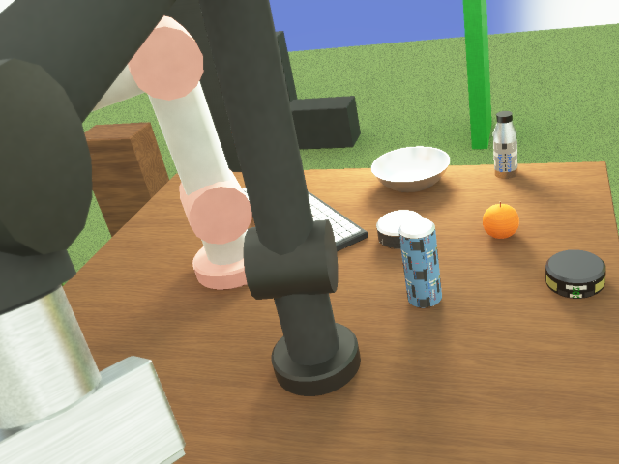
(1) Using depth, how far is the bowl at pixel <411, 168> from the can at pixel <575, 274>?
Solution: 51.3 cm
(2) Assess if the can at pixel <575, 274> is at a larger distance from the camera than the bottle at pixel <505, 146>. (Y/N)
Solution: N
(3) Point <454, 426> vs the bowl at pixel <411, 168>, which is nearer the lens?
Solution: point <454, 426>
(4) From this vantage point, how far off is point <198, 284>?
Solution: 114.7 cm
